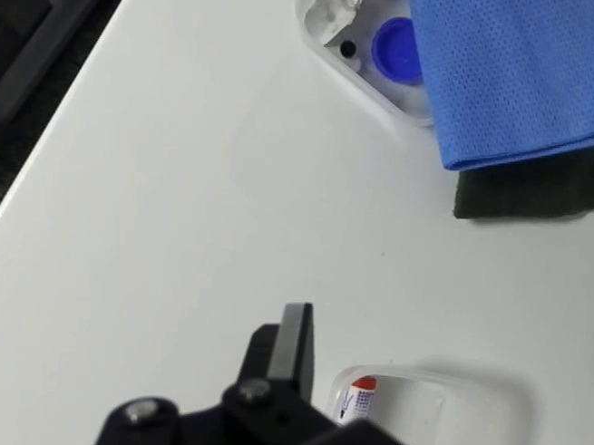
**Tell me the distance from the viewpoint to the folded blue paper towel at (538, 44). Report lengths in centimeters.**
35.9 centimetres.

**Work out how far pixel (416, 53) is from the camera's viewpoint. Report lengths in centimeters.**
41.5 centimetres.

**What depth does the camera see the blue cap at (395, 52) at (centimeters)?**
41.5 centimetres.

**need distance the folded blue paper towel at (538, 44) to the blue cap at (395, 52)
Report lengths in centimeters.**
9.0 centimetres.

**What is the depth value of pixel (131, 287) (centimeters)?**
39.1 centimetres.

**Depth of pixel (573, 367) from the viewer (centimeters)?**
45.4 centimetres.

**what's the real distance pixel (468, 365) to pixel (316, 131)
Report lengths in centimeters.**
18.6 centimetres.

